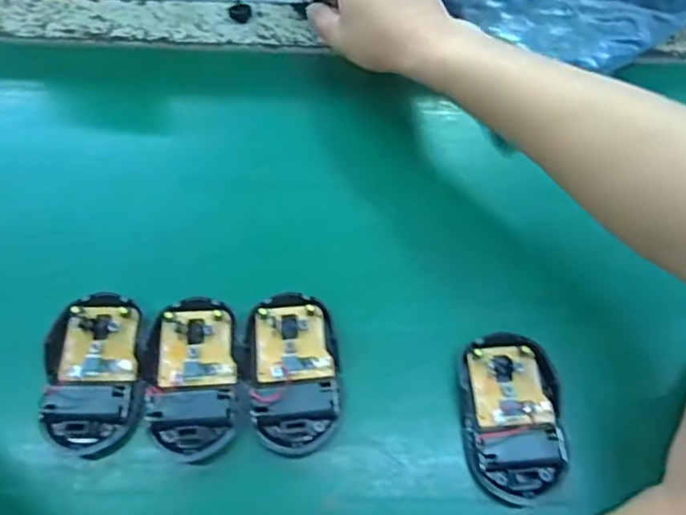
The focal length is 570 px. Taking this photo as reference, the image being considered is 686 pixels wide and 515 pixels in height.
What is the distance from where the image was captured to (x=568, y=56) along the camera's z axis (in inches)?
16.26

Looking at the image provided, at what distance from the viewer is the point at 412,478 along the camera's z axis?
1.126ft

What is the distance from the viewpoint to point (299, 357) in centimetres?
35.0

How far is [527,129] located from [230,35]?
0.264m

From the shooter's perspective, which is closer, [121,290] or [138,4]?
[121,290]

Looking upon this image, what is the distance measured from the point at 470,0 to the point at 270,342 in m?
0.288

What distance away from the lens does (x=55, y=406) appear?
33.7 cm

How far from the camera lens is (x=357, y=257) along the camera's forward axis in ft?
1.280

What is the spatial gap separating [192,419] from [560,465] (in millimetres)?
215

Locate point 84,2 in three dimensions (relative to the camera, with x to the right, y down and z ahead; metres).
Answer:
(-0.216, -0.212, 0.476)

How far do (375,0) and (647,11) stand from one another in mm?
223

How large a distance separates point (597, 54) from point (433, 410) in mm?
286

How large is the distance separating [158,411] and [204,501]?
60 mm

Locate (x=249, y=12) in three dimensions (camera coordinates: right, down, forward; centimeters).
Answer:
(-7.7, -20.2, 47.0)

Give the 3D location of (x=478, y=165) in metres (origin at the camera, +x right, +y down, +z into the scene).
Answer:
(0.098, -0.066, 0.409)

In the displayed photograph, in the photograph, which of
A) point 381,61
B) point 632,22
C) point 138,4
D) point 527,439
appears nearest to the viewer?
point 527,439

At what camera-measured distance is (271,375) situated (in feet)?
1.137

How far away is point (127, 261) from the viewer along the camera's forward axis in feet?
1.329

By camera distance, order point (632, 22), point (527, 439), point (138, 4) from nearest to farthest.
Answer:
point (527, 439), point (632, 22), point (138, 4)

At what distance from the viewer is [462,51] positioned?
343 millimetres

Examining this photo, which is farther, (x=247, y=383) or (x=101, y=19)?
(x=101, y=19)

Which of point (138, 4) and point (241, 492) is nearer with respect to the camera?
point (241, 492)

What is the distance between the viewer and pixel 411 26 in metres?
0.359
